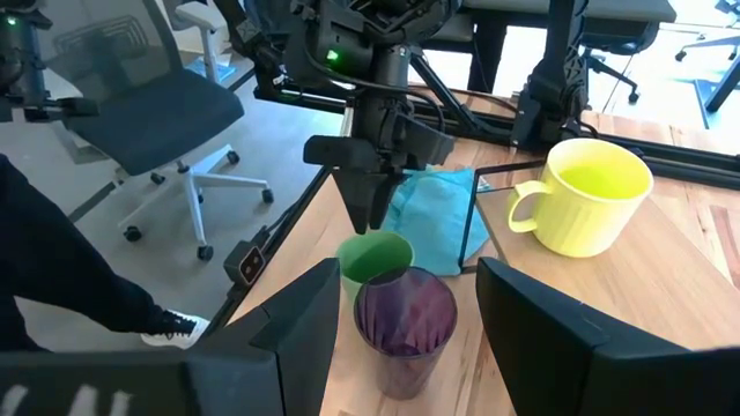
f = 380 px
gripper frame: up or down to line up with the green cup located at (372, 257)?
It's down.
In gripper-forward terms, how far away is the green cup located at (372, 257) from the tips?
Around 0.281 meters forward.
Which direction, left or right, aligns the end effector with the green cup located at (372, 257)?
Easy: left.
